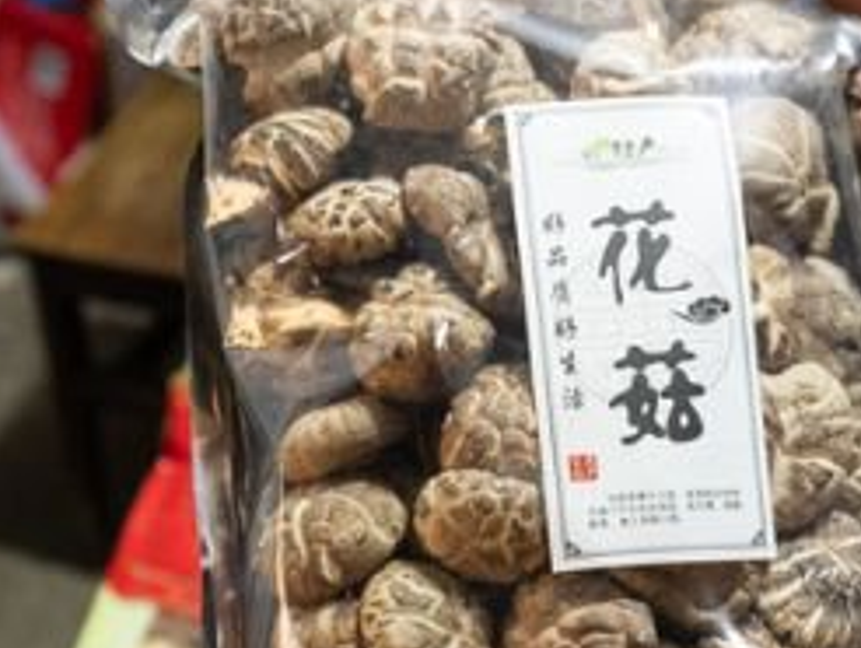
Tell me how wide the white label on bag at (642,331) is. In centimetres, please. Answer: 5.6 centimetres
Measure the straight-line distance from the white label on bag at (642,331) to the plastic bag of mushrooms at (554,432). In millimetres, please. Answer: 35 millimetres
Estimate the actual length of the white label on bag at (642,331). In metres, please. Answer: 0.116 metres
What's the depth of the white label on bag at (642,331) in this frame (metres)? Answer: 0.664 metres
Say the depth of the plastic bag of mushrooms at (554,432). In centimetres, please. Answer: 65.6 centimetres
